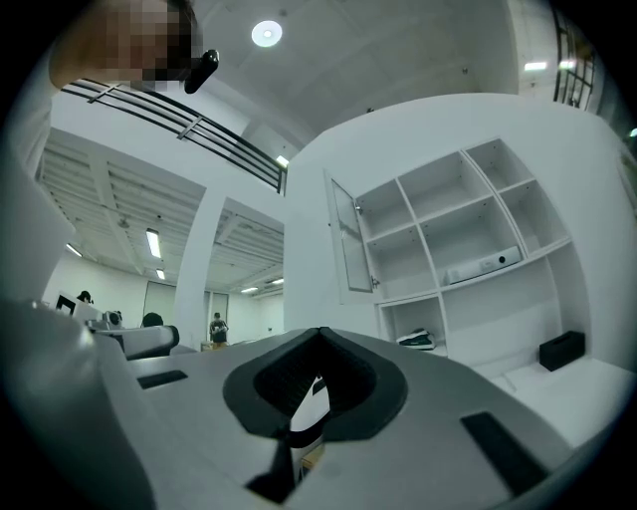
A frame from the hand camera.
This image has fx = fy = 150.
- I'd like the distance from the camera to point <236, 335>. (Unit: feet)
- 16.6ft
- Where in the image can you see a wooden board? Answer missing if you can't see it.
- missing
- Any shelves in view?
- Yes
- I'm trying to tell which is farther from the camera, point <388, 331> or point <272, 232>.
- Point <272, 232>
